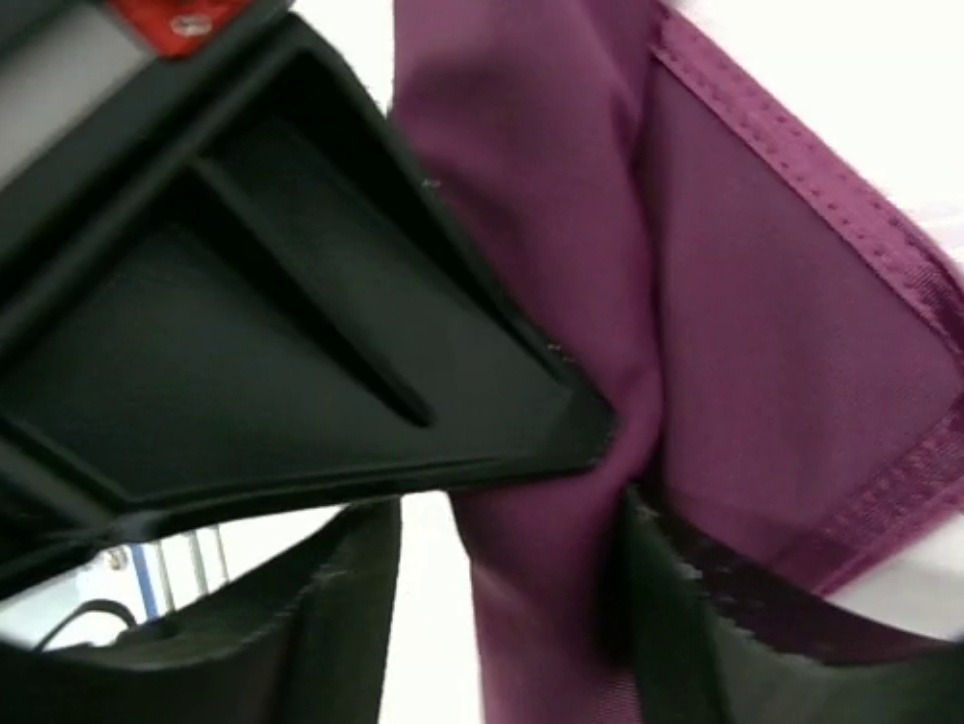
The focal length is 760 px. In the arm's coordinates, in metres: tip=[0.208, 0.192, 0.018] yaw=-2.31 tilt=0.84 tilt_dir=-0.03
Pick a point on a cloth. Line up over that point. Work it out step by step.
Cloth: at (816, 393)
Spot straight below the gripper: (506, 491)
Offset right in the picture: about 0.054 m
Offset up in the picture: about 0.026 m
Picture right, in the arm's axes = (cos(yaw), sin(yaw)) = (cos(-2.31), sin(-2.31)) = (-0.674, -0.739)
Picture up, in the arm's axes = (-sin(yaw), cos(yaw)) = (0.739, -0.674)
Move = offset right * picture right + offset up * picture up = 0.054 * (-0.674, -0.739) + 0.026 * (0.739, -0.674) = (-0.017, -0.057) m
New position = tip + move = (0.208, 0.192) + (-0.017, -0.057) = (0.191, 0.135) m
Length of the move = sqrt((-0.017)^2 + (-0.057)^2) = 0.059 m
Already lined up (within 0.02 m)? 0.059 >= 0.02, so no
